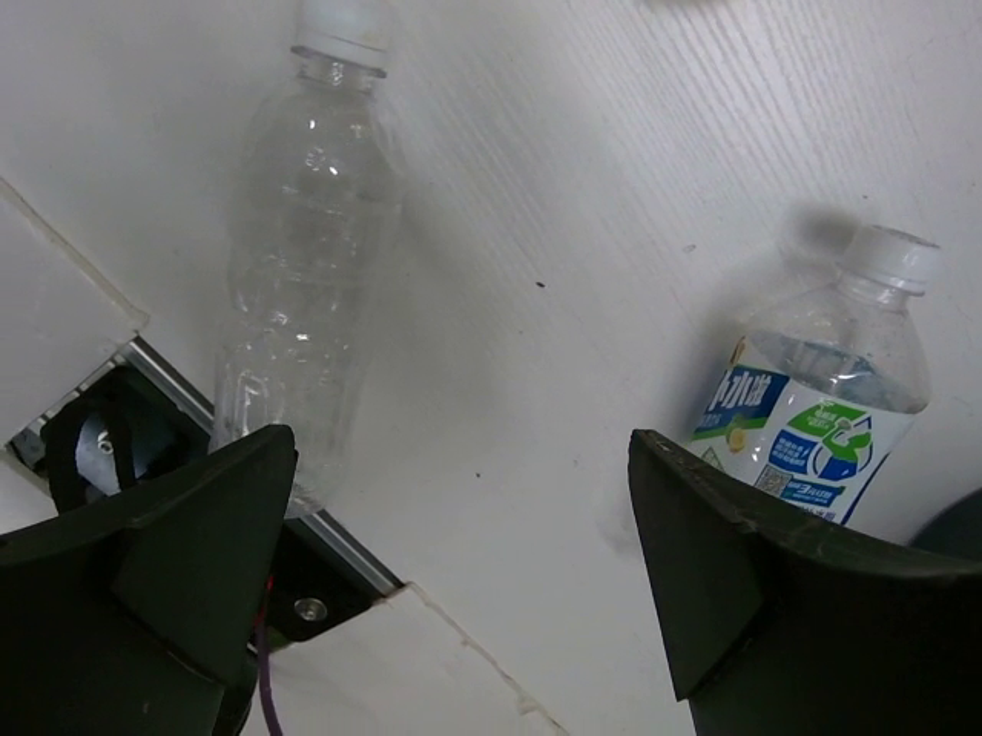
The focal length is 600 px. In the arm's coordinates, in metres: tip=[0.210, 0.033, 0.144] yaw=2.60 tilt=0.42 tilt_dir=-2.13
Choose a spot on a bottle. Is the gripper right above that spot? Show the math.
Bottle: pixel (318, 190)
Where the gripper would land: (469, 274)
Gap right in the image ≈ -0.063 m
Gap up in the image ≈ 0.038 m
Image right, in the arm's axes = (cos(yaw), sin(yaw)) = (cos(2.60), sin(2.60)) = (-0.857, 0.516)
Image up, in the arm's axes = (-sin(yaw), cos(yaw)) = (-0.516, -0.857)
Move = gap right * image right + gap up * image up = -0.063 * (-0.857, 0.516) + 0.038 * (-0.516, -0.857) = (0.034, -0.065) m
Target = tip + move = (0.210, 0.033) + (0.034, -0.065) = (0.244, -0.032) m
Length of the move = sqrt(0.034^2 + (-0.065)^2) = 0.073 m
Lined up (within 0.02 m)? 0.073 >= 0.02, so no
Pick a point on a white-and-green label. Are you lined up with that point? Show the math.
White-and-green label: pixel (809, 448)
Where the gripper would land: (469, 274)
Gap right in the image ≈ 0.135 m
Gap up in the image ≈ -0.051 m
Image right, in the arm's axes = (cos(yaw), sin(yaw)) = (cos(2.60), sin(2.60)) = (-0.857, 0.516)
Image up, in the arm's axes = (-sin(yaw), cos(yaw)) = (-0.516, -0.857)
Move = gap right * image right + gap up * image up = 0.135 * (-0.857, 0.516) + (-0.051) * (-0.516, -0.857) = (-0.089, 0.113) m
Target = tip + move = (0.210, 0.033) + (-0.089, 0.113) = (0.121, 0.146) m
Length of the move = sqrt((-0.089)^2 + 0.113^2) = 0.144 m
Lined up (within 0.02 m)? 0.144 >= 0.02, so no
